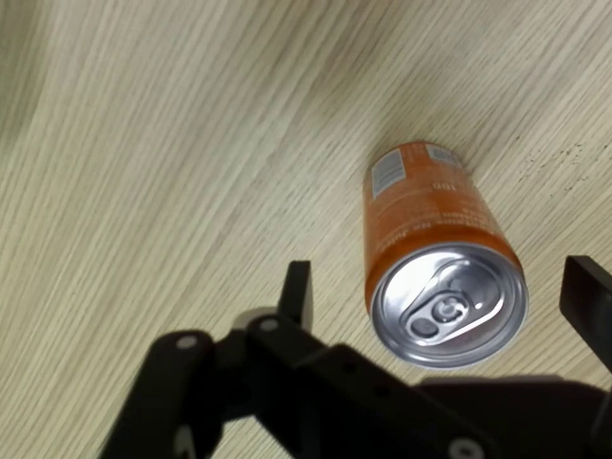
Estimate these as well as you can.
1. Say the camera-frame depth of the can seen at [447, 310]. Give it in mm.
159 mm.
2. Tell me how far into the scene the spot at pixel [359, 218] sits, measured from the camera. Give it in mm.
260 mm.
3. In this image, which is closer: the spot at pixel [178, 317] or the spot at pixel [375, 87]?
The spot at pixel [375, 87].
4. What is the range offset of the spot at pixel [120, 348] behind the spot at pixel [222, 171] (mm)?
67 mm.
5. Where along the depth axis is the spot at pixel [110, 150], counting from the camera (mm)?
255 mm.
